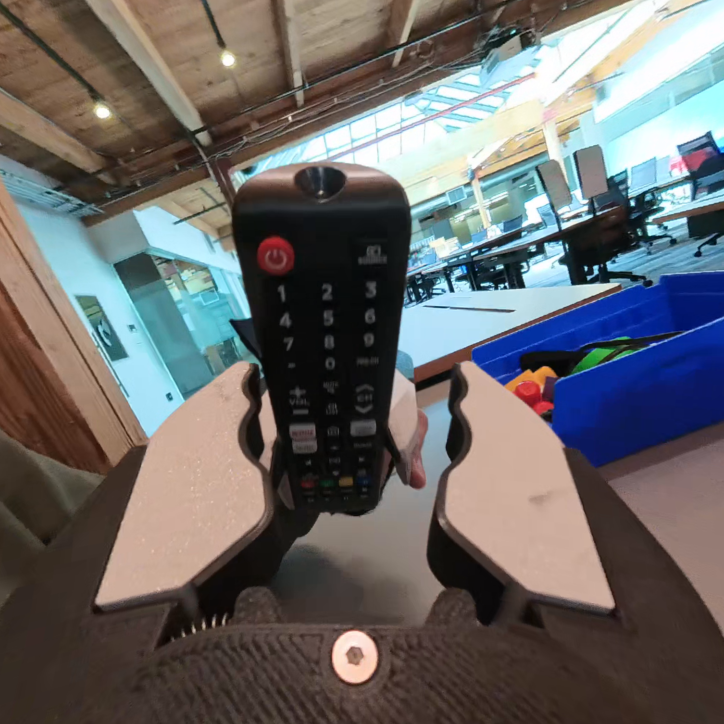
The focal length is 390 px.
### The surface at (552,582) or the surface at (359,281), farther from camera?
The surface at (359,281).

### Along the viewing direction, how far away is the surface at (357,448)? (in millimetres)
Around 153 millimetres.

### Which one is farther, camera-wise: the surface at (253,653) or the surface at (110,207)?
The surface at (110,207).

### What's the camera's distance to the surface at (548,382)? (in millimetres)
Around 431 millimetres.

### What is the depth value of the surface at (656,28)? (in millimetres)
Around 5271 millimetres.

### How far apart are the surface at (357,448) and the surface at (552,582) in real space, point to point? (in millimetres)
Around 98 millimetres.

